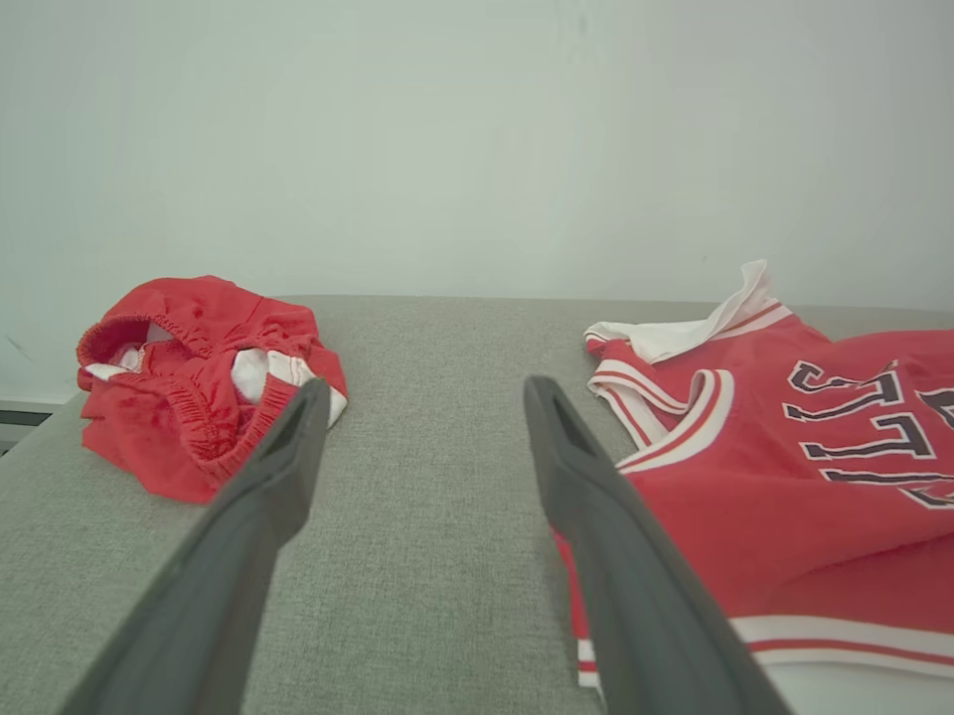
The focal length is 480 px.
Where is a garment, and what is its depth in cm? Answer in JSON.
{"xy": [207, 408], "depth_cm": 27.3}
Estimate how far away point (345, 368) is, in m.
0.35
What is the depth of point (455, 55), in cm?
52.0
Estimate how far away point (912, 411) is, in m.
0.25
